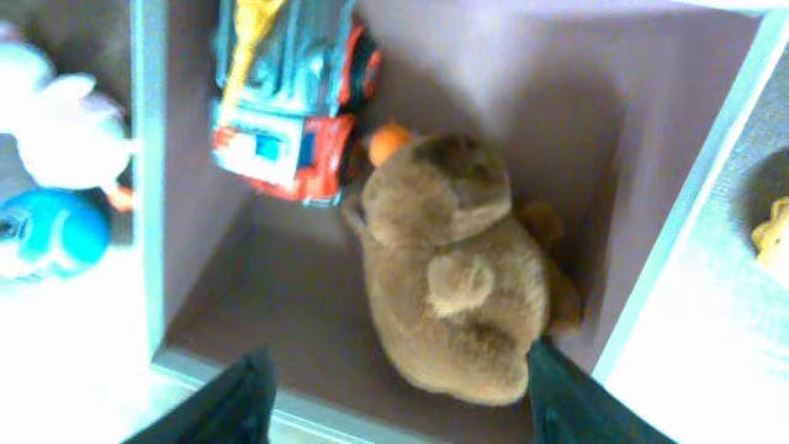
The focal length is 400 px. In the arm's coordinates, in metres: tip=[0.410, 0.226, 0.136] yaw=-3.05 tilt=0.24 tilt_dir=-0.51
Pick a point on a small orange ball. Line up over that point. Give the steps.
Small orange ball: at (390, 137)
Where the gripper would land: (426, 258)
Gap right in the image ≈ -0.025 m
Gap up in the image ≈ 0.043 m
Image right, in the arm's axes = (cos(yaw), sin(yaw)) = (cos(-3.05), sin(-3.05)) = (-0.996, -0.091)
Image up, in the arm's axes = (-sin(yaw), cos(yaw)) = (0.091, -0.996)
Move = gap right × image right + gap up × image up = -0.025 × (-0.996, -0.091) + 0.043 × (0.091, -0.996) = (0.029, -0.041) m
Target = tip + move = (0.410, 0.226) + (0.029, -0.041) = (0.439, 0.185) m
Distance to move = √(0.029² + (-0.041)²) = 0.050 m
Lined up to begin with (within 0.02 m)? 0.050 ≥ 0.02, so no
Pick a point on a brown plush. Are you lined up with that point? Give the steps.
Brown plush: at (470, 290)
Where the gripper would land: (426, 258)
Gap right in the image ≈ 0.017 m
Gap up in the image ≈ -0.009 m
Image right, in the arm's axes = (cos(yaw), sin(yaw)) = (cos(-3.05), sin(-3.05)) = (-0.996, -0.091)
Image up, in the arm's axes = (-sin(yaw), cos(yaw)) = (0.091, -0.996)
Move = gap right × image right + gap up × image up = 0.017 × (-0.996, -0.091) + (-0.009) × (0.091, -0.996) = (-0.018, 0.007) m
Target = tip + move = (0.410, 0.226) + (-0.018, 0.007) = (0.392, 0.233) m
Distance to move = √((-0.018)² + 0.007²) = 0.019 m
Lined up (within 0.02 m)? 0.019 < 0.02, so yes
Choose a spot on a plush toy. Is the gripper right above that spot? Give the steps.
Plush toy: at (62, 119)
Where the gripper would land: (426, 258)
Gap right in the image ≈ -0.211 m
Gap up in the image ≈ 0.051 m
Image right, in the arm's axes = (cos(yaw), sin(yaw)) = (cos(-3.05), sin(-3.05)) = (-0.996, -0.091)
Image up, in the arm's axes = (-sin(yaw), cos(yaw)) = (0.091, -0.996)
Move = gap right × image right + gap up × image up = -0.211 × (-0.996, -0.091) + 0.051 × (0.091, -0.996) = (0.215, -0.032) m
Target = tip + move = (0.410, 0.226) + (0.215, -0.032) = (0.625, 0.194) m
Distance to move = √(0.215² + (-0.032)²) = 0.217 m
Lined up (within 0.02 m)? 0.217 ≥ 0.02, so no
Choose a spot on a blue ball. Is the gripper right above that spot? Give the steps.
Blue ball: at (53, 223)
Where the gripper would land: (426, 258)
Gap right in the image ≈ -0.229 m
Gap up in the image ≈ -0.011 m (measured in the arm's xy plane; from this camera angle, the point appears above the landing spot)
Image right, in the arm's axes = (cos(yaw), sin(yaw)) = (cos(-3.05), sin(-3.05)) = (-0.996, -0.091)
Image up, in the arm's axes = (-sin(yaw), cos(yaw)) = (0.091, -0.996)
Move = gap right × image right + gap up × image up = -0.229 × (-0.996, -0.091) + (-0.011) × (0.091, -0.996) = (0.227, 0.032) m
Target = tip + move = (0.410, 0.226) + (0.227, 0.032) = (0.637, 0.258) m
Distance to move = √(0.227² + 0.032²) = 0.229 m
Lined up (within 0.02 m)? 0.229 ≥ 0.02, so no
